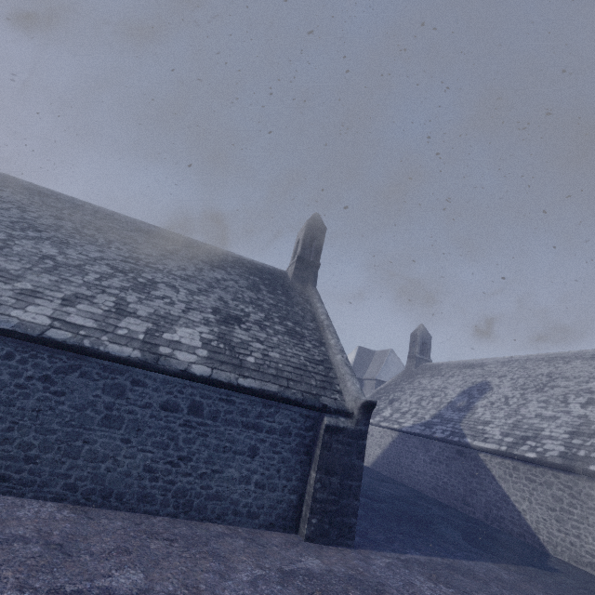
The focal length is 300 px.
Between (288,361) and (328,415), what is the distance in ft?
6.34

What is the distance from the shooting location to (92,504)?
588cm

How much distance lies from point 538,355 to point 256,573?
20.9 metres

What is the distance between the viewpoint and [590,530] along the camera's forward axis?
9.41 metres

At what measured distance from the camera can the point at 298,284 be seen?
14.7 metres

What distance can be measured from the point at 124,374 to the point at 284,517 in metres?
4.92

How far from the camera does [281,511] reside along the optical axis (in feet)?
22.6

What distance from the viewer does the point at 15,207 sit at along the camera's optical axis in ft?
34.8

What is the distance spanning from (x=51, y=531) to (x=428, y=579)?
7.13 meters

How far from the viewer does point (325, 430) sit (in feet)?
24.2

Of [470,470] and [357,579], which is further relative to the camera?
[470,470]

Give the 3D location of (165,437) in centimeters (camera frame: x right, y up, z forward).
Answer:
(-292, -308, 655)

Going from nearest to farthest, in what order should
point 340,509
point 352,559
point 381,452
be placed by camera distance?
1. point 352,559
2. point 340,509
3. point 381,452

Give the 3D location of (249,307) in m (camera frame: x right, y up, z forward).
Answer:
(-1.73, -0.35, 10.72)

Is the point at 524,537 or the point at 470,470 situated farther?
the point at 470,470

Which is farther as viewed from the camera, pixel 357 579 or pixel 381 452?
pixel 381 452

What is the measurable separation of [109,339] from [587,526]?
1524cm

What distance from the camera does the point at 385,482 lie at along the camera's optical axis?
1616 cm

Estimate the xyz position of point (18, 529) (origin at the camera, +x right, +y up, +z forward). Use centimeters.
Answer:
(-433, -360, 461)

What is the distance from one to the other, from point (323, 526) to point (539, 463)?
31.4 feet

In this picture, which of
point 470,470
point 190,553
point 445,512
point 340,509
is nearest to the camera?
point 190,553

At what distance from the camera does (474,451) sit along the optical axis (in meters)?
13.9

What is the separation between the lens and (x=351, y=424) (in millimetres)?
7641
